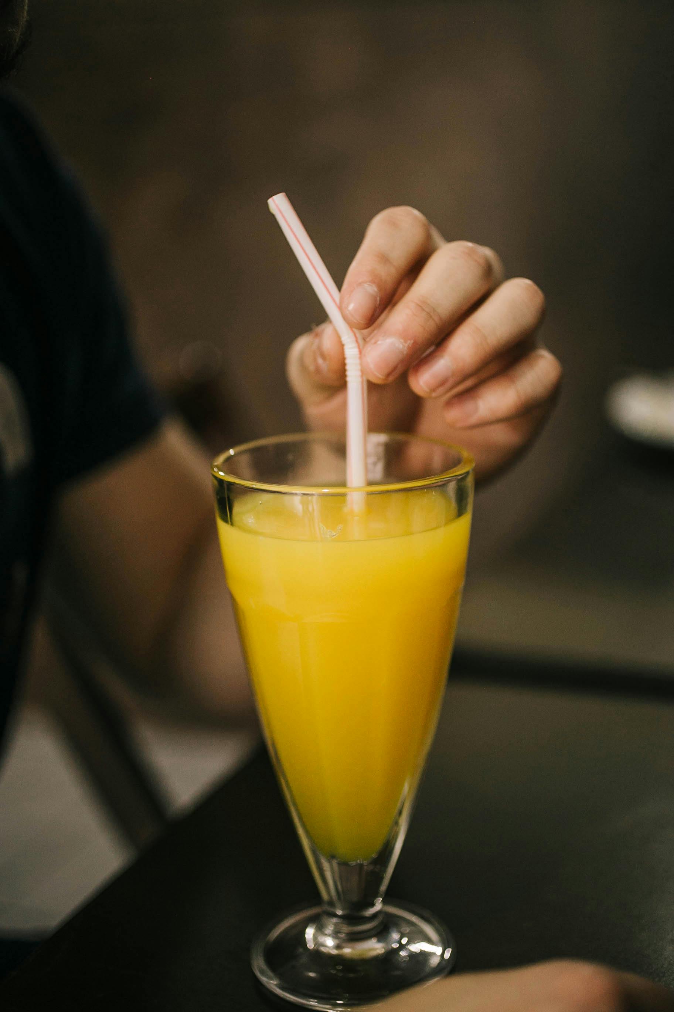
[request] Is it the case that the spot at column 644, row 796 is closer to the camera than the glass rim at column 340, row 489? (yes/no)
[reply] No
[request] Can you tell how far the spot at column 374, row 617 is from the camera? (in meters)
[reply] 0.410 m
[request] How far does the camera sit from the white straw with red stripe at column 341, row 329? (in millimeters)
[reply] 417 mm
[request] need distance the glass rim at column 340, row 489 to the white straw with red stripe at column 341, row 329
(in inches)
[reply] 2.1 in
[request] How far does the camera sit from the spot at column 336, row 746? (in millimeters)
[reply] 430 mm
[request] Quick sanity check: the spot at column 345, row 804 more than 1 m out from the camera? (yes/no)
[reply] No
